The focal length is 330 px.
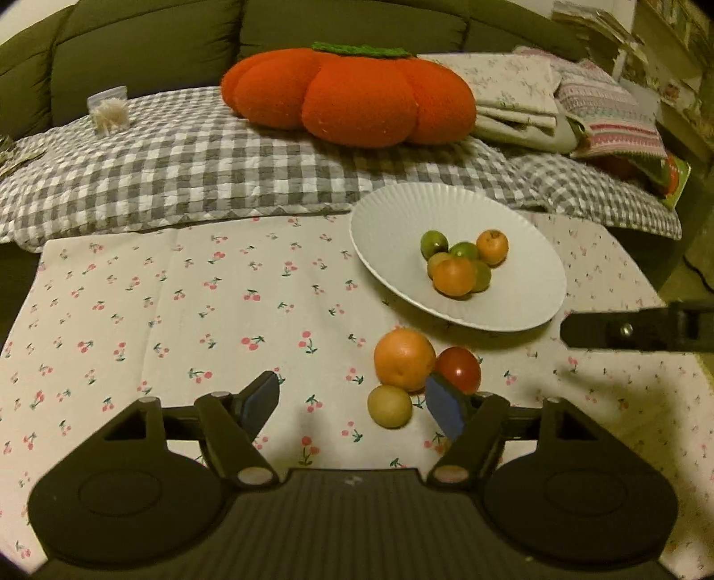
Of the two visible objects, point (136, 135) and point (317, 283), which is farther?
point (136, 135)

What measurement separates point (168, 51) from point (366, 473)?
36.01 inches

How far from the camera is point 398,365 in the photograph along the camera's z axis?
0.670 ft

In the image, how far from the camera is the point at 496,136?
522mm

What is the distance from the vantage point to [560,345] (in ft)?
0.86

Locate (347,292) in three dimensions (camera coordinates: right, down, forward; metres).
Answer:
(-0.005, -0.006, 0.281)

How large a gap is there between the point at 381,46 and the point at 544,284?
724mm

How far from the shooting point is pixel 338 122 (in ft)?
1.02

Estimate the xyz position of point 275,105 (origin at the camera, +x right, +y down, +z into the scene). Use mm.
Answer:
(-85, -214, 314)

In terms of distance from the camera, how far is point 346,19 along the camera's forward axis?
0.60 m

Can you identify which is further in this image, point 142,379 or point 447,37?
point 447,37

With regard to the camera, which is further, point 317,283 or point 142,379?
point 317,283

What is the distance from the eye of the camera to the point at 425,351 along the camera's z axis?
0.21 m

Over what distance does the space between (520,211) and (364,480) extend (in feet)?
1.37

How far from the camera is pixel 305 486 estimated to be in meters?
0.06

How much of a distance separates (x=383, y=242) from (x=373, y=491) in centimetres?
26.2

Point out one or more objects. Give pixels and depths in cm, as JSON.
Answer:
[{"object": "grey checked blanket", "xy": [179, 165], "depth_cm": 31.2}, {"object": "small cup", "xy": [110, 109], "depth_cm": 35.7}, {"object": "small yellow-green fruit", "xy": [389, 406], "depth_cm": 19.3}, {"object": "white ribbed plate", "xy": [393, 214], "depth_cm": 33.0}, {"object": "cherry-print cloth", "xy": [179, 312], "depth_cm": 24.8}, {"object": "orange pumpkin cushion", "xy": [353, 94], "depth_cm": 30.0}]

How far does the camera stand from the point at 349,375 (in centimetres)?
22.5
